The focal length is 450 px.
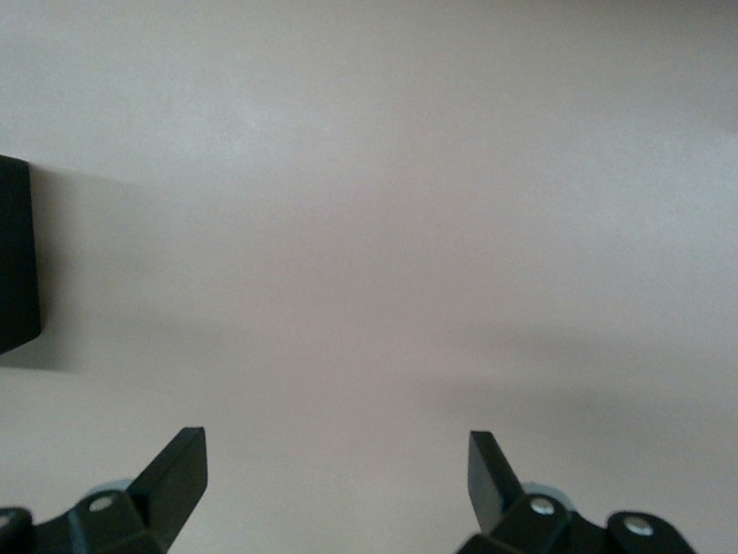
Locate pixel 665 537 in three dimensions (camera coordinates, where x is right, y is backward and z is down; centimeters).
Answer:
(6.2, -9.3, 5.4)

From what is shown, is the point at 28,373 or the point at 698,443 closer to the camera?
the point at 698,443

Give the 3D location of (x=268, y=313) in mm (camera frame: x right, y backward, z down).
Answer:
(-126, -542, 42)

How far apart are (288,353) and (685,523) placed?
0.53 metres

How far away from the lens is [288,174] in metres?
0.52

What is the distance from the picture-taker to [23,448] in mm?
592

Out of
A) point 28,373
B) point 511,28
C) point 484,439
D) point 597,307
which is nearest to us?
point 484,439

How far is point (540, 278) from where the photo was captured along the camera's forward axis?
0.52 meters

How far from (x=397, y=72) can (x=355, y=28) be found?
66 mm

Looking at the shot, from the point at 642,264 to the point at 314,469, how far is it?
467mm

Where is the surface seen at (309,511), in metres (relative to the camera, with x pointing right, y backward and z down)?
(-0.081, -0.578, 0.304)

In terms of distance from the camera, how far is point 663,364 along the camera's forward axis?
0.52 m

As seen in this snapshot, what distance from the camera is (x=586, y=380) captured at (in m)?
0.53

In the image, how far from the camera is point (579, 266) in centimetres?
51.0

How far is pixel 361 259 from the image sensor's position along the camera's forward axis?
1.724 feet

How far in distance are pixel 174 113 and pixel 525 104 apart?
39.9 cm

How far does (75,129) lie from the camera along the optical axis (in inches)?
20.71

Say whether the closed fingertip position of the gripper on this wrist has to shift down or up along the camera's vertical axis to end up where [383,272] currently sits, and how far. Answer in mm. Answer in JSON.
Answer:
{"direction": "up", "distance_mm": 67}

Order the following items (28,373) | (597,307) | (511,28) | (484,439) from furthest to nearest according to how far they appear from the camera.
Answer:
(28,373), (597,307), (511,28), (484,439)

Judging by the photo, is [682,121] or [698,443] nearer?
[682,121]

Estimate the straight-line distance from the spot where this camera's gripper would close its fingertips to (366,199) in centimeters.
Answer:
38.3

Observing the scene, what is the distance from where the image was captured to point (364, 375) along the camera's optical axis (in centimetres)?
54.6

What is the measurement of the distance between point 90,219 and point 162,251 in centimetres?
9.7

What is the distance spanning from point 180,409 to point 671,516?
2.062 ft

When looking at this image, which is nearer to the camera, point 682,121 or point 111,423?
point 682,121

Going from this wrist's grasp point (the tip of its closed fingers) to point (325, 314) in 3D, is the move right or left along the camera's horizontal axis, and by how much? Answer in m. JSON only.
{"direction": "left", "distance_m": 0.045}

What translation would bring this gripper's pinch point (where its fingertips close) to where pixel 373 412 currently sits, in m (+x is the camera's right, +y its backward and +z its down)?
(0.012, -0.388, 0.106)
